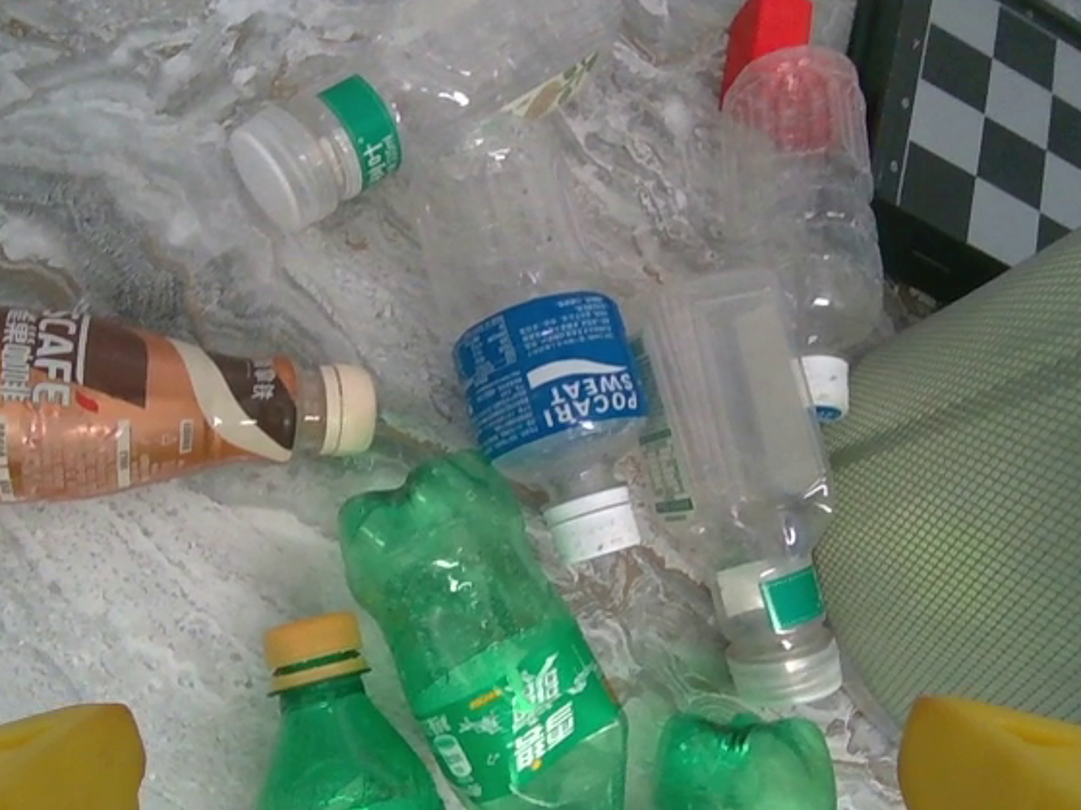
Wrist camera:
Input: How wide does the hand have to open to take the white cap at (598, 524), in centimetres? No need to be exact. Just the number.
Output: 3
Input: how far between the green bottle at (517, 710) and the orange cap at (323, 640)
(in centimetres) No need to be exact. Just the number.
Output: 6
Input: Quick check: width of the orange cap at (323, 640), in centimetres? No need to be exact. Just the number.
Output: 2
